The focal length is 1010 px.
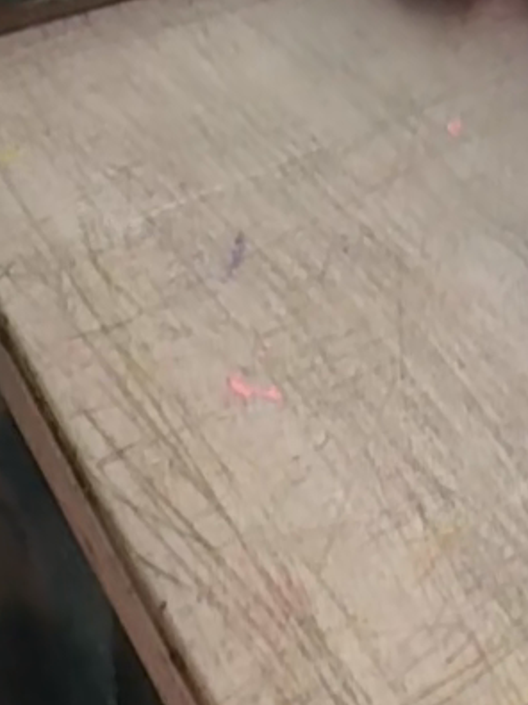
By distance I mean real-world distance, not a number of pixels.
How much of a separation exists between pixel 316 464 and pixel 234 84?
0.139 metres

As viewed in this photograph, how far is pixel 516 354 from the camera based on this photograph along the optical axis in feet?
0.907

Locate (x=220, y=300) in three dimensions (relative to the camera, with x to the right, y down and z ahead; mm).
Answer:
(-12, -14, 284)

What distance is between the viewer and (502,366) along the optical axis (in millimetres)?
274

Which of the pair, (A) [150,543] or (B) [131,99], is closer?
(A) [150,543]

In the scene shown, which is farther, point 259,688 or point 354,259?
point 354,259

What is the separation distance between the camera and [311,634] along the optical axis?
228mm

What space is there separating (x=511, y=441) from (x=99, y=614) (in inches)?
8.61

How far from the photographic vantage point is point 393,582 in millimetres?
236

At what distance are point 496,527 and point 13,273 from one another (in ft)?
0.491

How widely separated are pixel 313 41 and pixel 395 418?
15.0cm

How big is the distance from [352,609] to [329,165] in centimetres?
14.5

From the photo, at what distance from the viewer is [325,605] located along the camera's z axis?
232mm

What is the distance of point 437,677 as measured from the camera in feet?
0.732

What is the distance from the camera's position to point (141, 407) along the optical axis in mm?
263

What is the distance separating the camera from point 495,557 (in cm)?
24.0

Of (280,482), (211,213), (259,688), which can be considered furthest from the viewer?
(211,213)

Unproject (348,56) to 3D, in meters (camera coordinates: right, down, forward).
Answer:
(0.028, -0.097, 0.347)

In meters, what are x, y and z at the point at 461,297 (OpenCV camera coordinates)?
(0.056, -0.015, 0.288)

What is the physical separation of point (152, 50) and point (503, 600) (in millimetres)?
212

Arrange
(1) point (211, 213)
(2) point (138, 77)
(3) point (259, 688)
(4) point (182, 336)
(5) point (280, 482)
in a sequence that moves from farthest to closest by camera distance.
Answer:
(2) point (138, 77), (1) point (211, 213), (4) point (182, 336), (5) point (280, 482), (3) point (259, 688)

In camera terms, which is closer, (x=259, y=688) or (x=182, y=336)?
(x=259, y=688)

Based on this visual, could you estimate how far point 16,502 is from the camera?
38.2 centimetres
